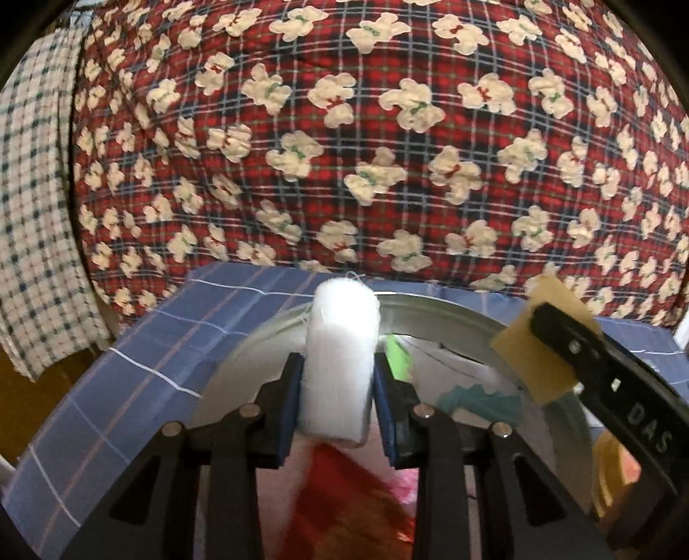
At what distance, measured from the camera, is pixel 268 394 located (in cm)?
8.8

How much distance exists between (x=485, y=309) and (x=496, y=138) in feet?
0.773

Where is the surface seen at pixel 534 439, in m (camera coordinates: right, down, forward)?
(0.161, 0.118, 0.145)

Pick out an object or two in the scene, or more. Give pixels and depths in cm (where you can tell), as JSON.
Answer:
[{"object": "sponge", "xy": [529, 357], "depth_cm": 11.1}, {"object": "round metal basin", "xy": [555, 413]}, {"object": "white cotton roll", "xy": [339, 357], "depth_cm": 10.3}, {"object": "checked cloth", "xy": [34, 215]}]

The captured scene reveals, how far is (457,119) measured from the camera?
0.239 metres

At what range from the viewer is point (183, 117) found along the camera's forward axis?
0.289m

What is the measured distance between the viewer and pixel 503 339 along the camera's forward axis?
12.7 cm

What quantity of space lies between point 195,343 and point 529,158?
0.469m

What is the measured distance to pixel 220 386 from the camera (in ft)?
0.492

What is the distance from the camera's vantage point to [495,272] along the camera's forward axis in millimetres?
349

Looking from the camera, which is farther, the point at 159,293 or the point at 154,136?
the point at 159,293

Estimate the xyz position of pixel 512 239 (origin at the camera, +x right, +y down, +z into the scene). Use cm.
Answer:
(25.2, -7.9, 31.2)

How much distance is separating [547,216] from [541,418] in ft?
0.921

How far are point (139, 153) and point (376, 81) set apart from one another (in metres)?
0.483

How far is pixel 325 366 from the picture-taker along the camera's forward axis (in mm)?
101

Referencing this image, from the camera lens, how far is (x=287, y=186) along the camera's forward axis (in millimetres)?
336

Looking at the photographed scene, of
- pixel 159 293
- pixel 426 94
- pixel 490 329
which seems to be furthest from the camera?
pixel 159 293
